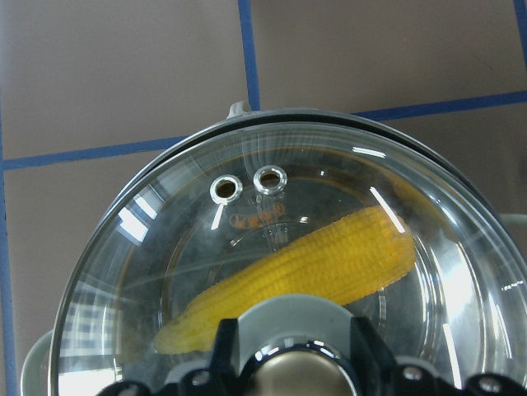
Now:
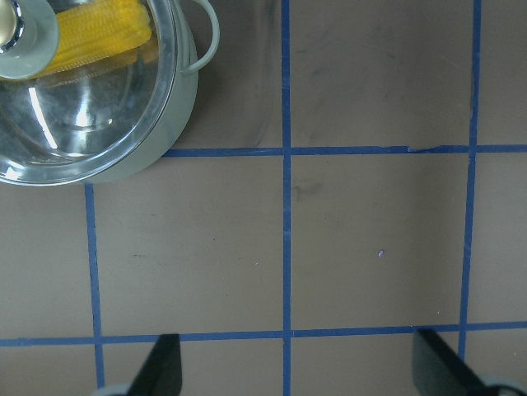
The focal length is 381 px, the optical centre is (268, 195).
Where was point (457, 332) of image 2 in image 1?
out of view
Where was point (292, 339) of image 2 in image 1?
out of view
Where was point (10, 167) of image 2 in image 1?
out of view
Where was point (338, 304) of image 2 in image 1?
out of view
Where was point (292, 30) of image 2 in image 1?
out of view
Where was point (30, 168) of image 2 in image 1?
out of view
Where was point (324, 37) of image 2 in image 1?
out of view
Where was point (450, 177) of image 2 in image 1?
out of view
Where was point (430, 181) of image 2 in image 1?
out of view
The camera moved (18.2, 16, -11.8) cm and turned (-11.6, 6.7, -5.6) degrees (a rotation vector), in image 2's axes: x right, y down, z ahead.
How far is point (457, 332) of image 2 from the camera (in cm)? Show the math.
In image 1: out of view, so can't triangulate
Estimated depth ≈ 51.2 cm
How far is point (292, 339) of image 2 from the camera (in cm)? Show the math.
In image 1: out of view, so can't triangulate
Estimated depth ≈ 50.2 cm
